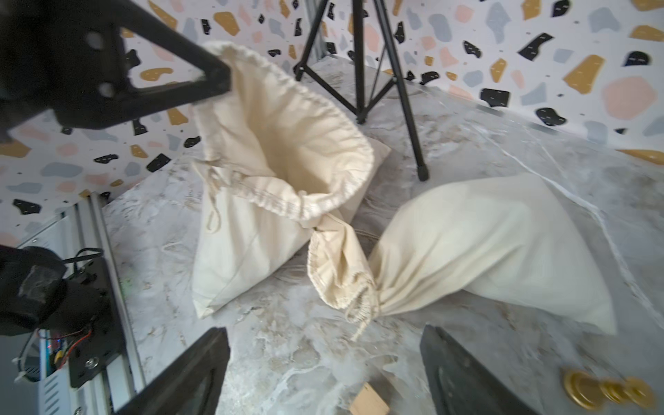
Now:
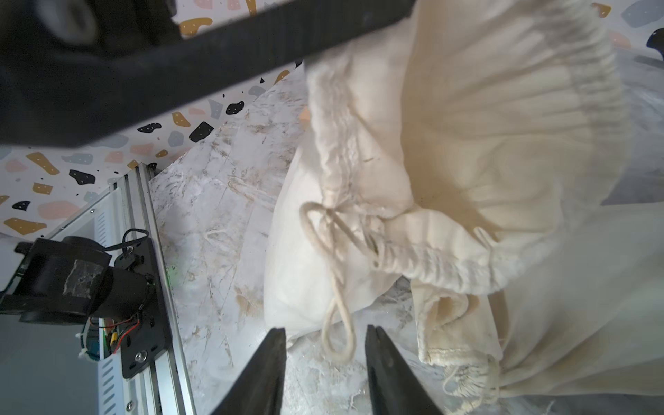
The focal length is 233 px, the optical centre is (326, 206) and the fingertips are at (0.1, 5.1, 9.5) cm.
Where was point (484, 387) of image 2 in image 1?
[370, 307]
